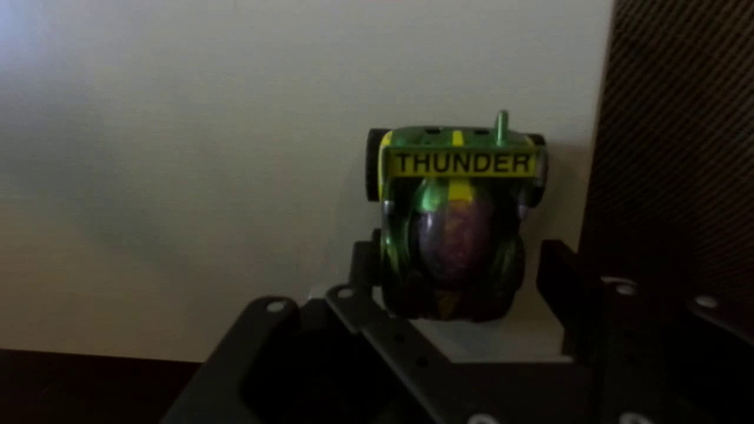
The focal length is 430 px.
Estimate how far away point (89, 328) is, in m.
0.219
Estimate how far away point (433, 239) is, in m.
0.132
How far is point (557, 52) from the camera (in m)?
0.163
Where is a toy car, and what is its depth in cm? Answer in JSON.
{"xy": [456, 177], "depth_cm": 13.3}
